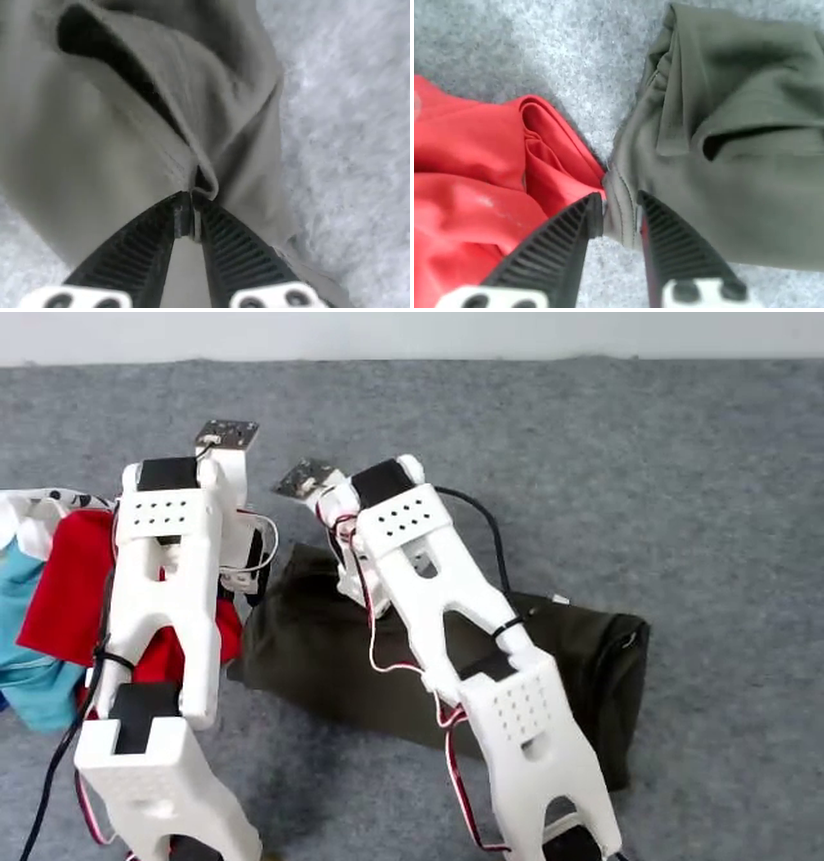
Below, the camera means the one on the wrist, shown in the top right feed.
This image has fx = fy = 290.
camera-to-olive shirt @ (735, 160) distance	17.5 centimeters
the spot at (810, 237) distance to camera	19.3 centimeters
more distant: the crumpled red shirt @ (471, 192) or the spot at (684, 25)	the spot at (684, 25)
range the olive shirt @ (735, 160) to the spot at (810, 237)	7.9 centimeters
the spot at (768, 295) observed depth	22.8 centimeters
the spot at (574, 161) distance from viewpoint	17.1 centimeters
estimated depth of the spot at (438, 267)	12.5 centimeters
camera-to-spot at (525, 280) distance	7.9 centimeters
